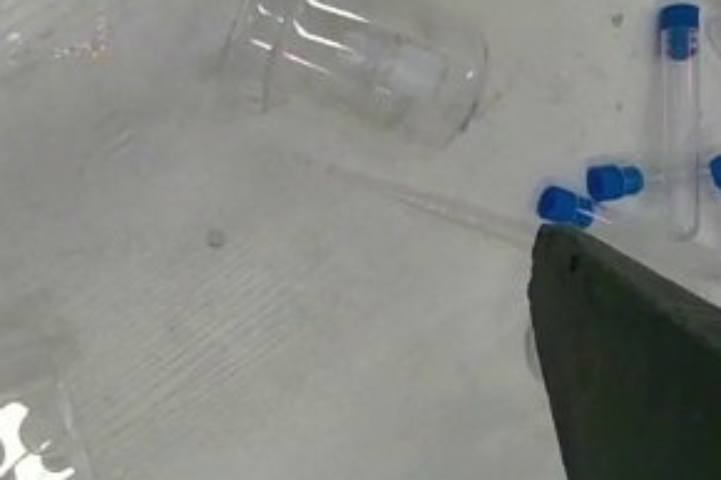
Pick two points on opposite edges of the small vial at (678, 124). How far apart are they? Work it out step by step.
Physical span ≈ 8.7 cm
Edge pixels: (678, 3), (678, 237)
Apparent span = 237 − 3 = 234 px
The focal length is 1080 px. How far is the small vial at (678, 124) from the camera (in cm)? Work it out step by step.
Depth = focal length × physical span ÷ apparent span = 1080 × 8.7 ÷ 234 = 40.2 cm
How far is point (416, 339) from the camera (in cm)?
38.1
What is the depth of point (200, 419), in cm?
36.4
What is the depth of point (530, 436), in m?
0.393
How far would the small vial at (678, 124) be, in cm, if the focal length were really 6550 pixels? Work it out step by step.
Depth = focal length × physical span ÷ apparent span = 6550 × 8.7 ÷ 234 = 243.5 cm
